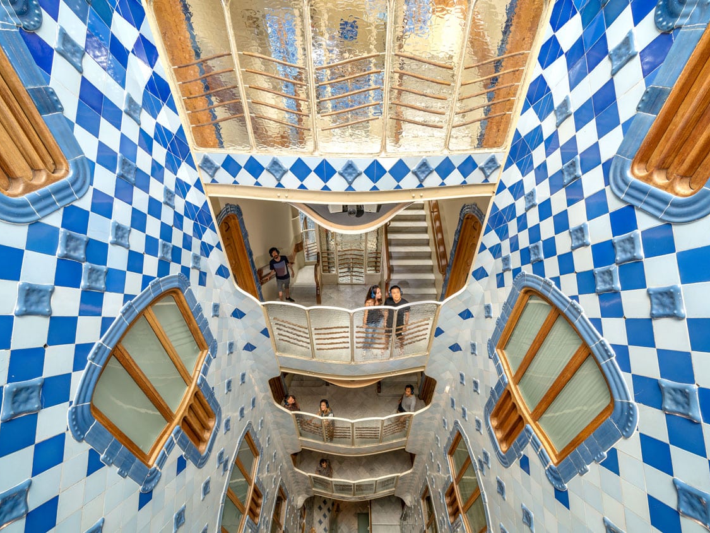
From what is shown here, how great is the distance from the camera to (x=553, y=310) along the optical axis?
2.91 meters

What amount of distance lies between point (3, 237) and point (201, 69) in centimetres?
205

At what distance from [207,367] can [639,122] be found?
4.49 m

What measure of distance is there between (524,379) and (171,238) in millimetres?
3874

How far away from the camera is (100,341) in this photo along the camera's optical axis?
2.35 m

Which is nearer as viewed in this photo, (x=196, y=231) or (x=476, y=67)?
(x=476, y=67)

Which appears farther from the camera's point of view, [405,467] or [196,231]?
[405,467]

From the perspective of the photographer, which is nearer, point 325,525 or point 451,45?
point 451,45

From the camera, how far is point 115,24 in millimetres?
2396

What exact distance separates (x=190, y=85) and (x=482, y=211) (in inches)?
144

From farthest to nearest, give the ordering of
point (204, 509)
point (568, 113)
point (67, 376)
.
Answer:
point (204, 509), point (568, 113), point (67, 376)

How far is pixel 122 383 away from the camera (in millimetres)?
2675

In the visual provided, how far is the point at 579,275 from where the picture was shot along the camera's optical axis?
2.54 meters

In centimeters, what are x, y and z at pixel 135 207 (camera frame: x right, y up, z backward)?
(-184, 49, -268)

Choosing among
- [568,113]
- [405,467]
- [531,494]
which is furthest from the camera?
[405,467]

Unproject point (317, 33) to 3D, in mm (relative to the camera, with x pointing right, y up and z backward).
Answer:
(-307, 1898, -2635)

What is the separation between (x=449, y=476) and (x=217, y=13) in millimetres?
7184

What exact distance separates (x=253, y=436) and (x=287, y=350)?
1795mm

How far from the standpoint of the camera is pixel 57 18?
1.96 metres

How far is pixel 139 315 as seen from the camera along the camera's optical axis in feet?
8.99

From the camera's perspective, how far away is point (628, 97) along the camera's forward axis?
6.80 ft

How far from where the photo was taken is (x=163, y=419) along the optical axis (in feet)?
10.5

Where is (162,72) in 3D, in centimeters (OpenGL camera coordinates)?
(-172, 173, -286)
